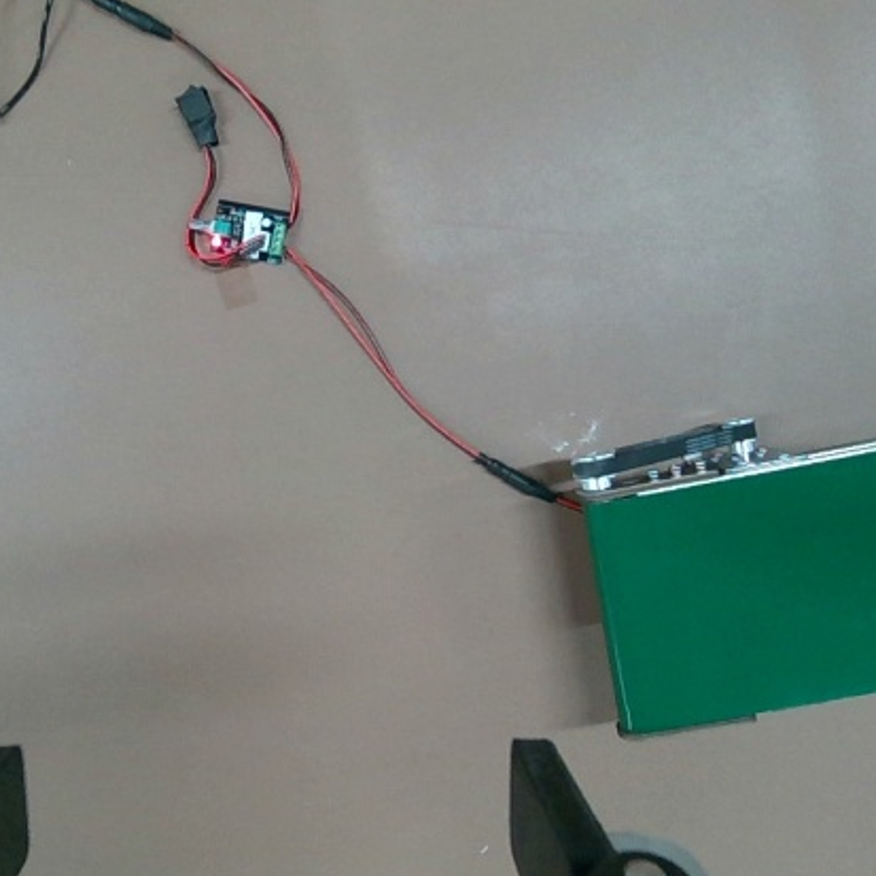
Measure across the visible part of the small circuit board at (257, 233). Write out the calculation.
Actual size ≈ 5.1 cm
Edge pixels: (210, 224), (285, 239)
Size in the image = √((285 − 210)² + (239 − 224)²) = 76 px
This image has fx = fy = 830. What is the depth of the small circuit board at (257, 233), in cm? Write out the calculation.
Distance from the camera = focal length × actual size ÷ size in the image = 830 × 5.1 ÷ 76 = 55.7 cm
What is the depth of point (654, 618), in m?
0.498
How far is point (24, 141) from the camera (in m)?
0.554
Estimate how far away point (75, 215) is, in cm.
55.8
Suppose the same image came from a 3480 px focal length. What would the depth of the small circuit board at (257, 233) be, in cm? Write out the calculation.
Distance from the camera = focal length × actual size ÷ size in the image = 3480 × 5.1 ÷ 76 = 233.5 cm
